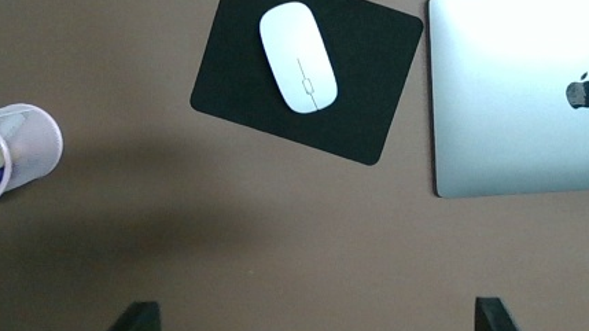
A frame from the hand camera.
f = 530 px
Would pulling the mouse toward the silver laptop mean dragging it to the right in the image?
Yes.
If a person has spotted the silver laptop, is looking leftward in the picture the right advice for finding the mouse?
Yes.
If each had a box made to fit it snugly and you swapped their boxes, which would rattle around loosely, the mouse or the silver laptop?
The mouse.
